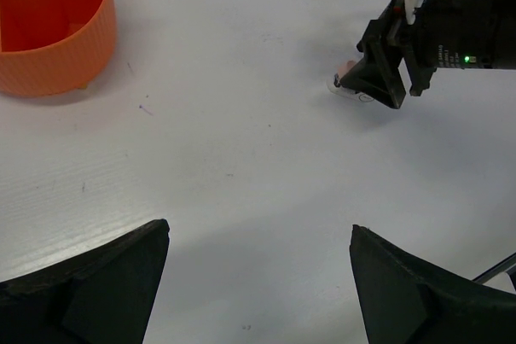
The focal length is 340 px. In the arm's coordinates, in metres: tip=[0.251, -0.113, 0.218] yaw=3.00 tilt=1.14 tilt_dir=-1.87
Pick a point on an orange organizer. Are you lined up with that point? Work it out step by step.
Orange organizer: at (57, 30)
Where the gripper would land if lowered vertically: (197, 253)
Gap right in the image ≈ -0.141 m
Gap up in the image ≈ 0.189 m
Image right, in the arm's axes = (cos(yaw), sin(yaw)) = (cos(3.00), sin(3.00)) = (-0.990, 0.141)
Image up, in the arm's axes = (-sin(yaw), cos(yaw)) = (-0.141, -0.990)
Move = gap right * image right + gap up * image up = -0.141 * (-0.990, 0.141) + 0.189 * (-0.141, -0.990) = (0.113, -0.207) m
Target = tip + move = (0.251, -0.113) + (0.113, -0.207) = (0.364, -0.320) m
Distance to move = sqrt(0.113^2 + (-0.207)^2) = 0.236 m
Lined up (within 0.02 m)? 0.236 >= 0.02, so no
